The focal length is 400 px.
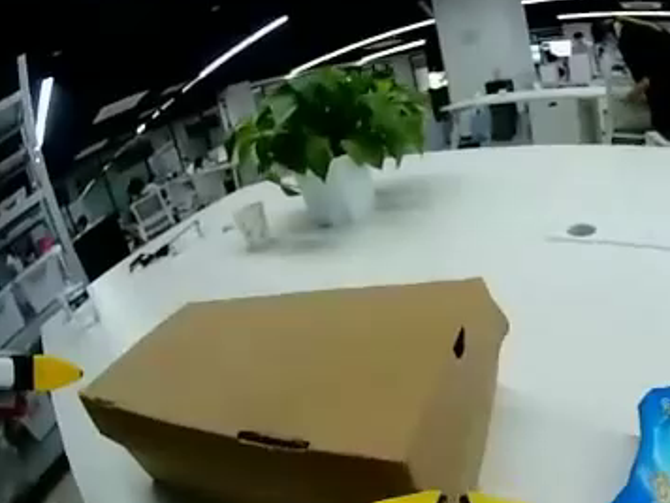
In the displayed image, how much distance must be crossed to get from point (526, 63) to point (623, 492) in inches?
233.13

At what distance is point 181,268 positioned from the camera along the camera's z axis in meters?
0.938

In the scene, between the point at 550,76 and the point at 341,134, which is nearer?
the point at 341,134

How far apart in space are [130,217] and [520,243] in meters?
5.261

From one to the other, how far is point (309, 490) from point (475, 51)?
19.457 feet

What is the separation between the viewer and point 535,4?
4920mm

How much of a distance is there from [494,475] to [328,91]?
618mm

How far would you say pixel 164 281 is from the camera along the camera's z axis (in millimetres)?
893

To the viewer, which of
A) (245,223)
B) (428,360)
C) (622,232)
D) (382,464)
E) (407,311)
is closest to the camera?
(382,464)

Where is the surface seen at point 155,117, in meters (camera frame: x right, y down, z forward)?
(-3.111, -2.243, 5.949)

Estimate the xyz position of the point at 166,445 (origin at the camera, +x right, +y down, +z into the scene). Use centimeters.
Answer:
(-11.0, 10.8, 20.7)

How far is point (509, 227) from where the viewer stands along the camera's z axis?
52.1 cm

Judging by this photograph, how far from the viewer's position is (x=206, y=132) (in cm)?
636.4

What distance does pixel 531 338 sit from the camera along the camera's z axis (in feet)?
0.976

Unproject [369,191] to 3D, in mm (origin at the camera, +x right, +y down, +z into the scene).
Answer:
(66, -119, 787)

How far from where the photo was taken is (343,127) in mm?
671

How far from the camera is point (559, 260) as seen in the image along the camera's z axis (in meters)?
0.395

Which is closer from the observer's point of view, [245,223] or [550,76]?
[245,223]

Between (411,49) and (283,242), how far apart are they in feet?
19.559

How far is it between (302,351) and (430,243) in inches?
14.75

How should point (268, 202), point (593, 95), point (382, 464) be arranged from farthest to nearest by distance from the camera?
point (593, 95), point (268, 202), point (382, 464)

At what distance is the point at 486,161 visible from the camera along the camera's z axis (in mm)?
938

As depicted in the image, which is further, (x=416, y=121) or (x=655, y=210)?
(x=416, y=121)
